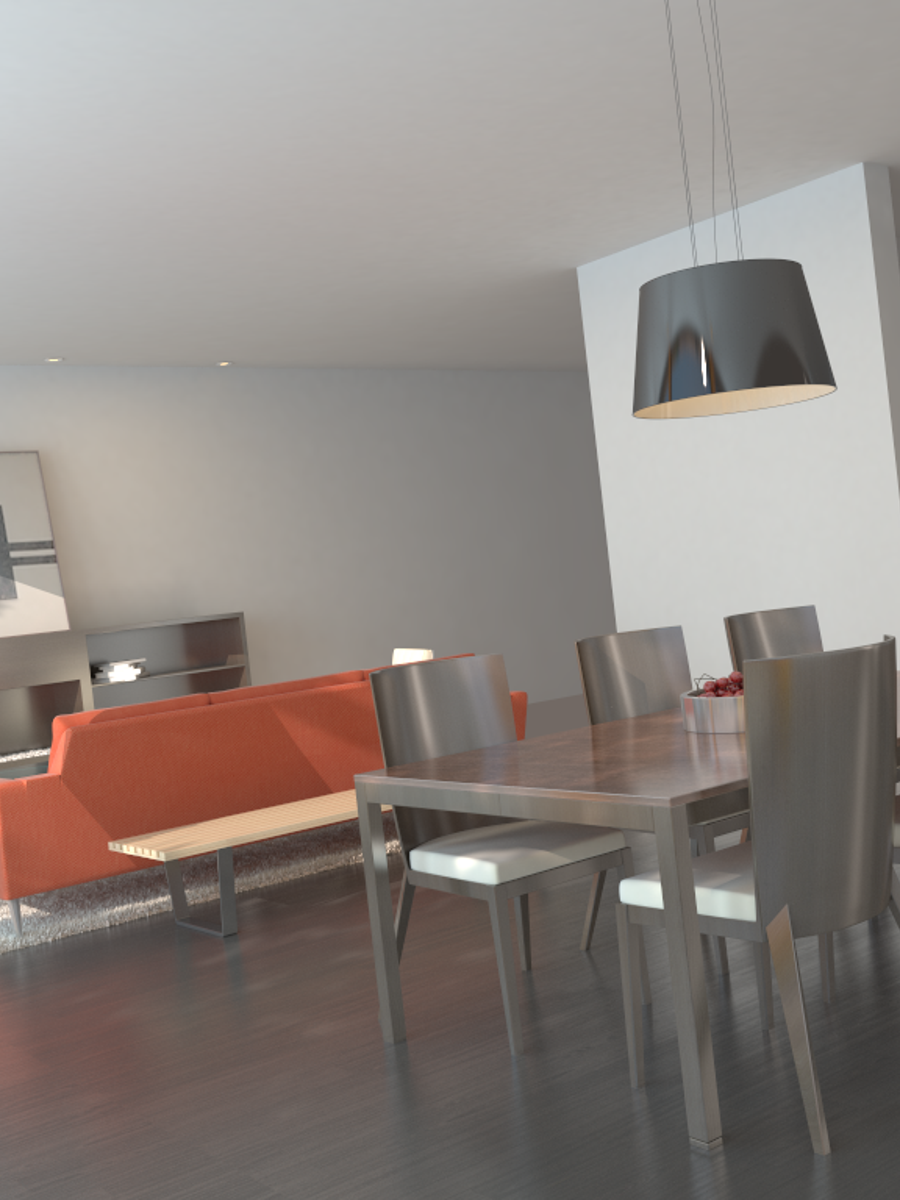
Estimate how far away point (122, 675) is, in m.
10.010
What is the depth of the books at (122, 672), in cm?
1002.9
